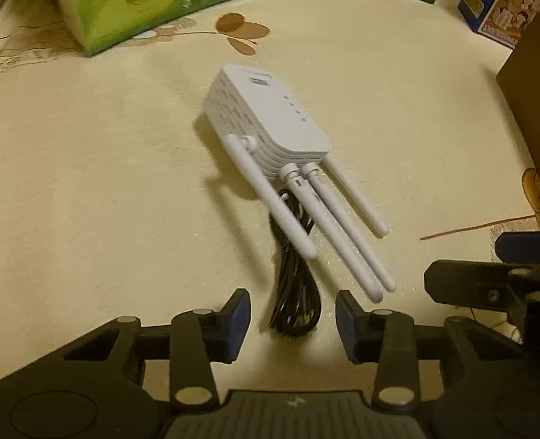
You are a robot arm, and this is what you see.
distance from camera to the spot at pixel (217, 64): 0.294 meters
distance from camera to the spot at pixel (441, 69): 0.342 meters
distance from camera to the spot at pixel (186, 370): 0.072 meters
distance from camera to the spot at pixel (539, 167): 0.283 meters
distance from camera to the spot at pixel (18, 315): 0.175 meters
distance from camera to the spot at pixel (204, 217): 0.221 meters
